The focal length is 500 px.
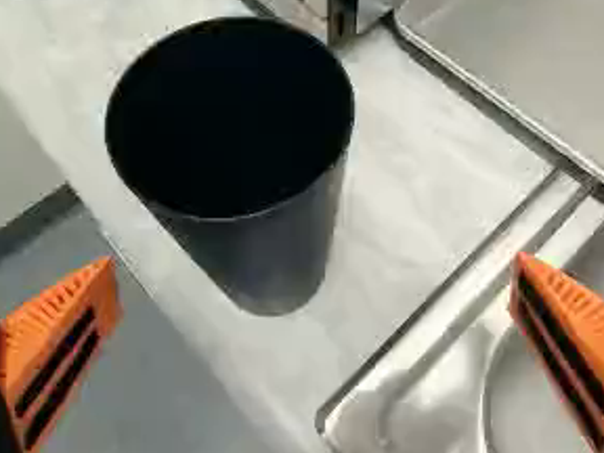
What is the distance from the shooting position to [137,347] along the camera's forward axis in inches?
46.17

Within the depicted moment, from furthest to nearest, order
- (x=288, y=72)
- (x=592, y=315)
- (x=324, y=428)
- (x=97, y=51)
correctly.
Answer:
(x=97, y=51) > (x=324, y=428) > (x=288, y=72) > (x=592, y=315)

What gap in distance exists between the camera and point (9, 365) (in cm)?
13.1

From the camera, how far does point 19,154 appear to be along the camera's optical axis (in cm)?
117.2

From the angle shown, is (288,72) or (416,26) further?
(416,26)

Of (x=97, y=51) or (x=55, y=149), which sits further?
(x=97, y=51)

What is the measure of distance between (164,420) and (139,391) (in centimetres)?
8.4

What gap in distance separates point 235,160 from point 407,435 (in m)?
0.176

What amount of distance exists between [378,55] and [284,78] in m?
0.201

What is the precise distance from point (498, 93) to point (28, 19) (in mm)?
398

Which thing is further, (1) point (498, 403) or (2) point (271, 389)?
(1) point (498, 403)

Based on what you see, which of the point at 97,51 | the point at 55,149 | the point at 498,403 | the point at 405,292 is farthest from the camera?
the point at 498,403

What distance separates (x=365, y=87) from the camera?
37.6cm

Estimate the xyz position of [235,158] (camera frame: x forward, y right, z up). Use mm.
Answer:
(267, -36, 37)

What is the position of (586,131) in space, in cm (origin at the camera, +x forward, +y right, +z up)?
(34.9, 20.4, 6.8)

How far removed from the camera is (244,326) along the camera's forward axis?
316 millimetres

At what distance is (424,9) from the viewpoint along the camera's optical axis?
0.384 m

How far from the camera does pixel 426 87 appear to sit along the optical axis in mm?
375

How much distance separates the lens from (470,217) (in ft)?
1.093

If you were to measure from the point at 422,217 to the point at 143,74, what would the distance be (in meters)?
0.211

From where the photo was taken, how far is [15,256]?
1278mm

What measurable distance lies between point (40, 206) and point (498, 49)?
4.039 feet

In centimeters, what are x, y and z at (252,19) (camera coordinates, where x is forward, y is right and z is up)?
(19.0, -2.0, 8.2)
